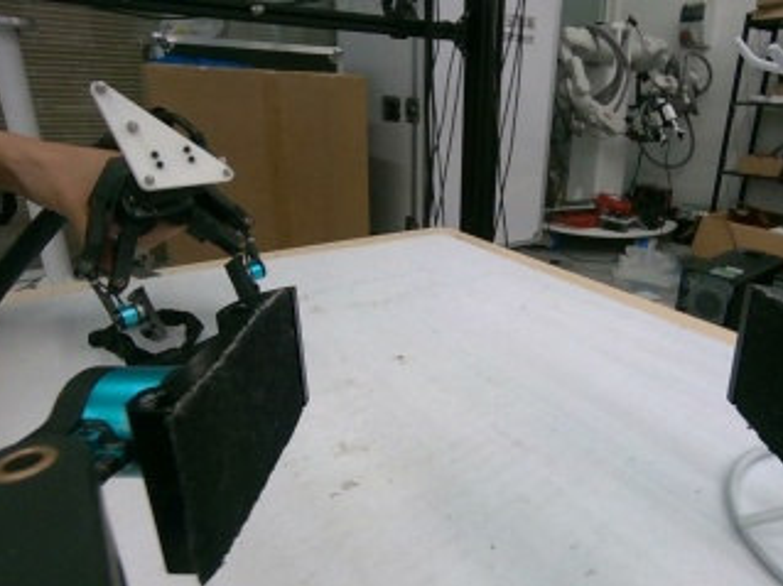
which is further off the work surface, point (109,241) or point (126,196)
point (126,196)

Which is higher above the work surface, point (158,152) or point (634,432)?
point (158,152)

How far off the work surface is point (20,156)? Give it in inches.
6 inches

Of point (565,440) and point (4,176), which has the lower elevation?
point (565,440)

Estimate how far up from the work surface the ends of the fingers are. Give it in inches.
6 inches

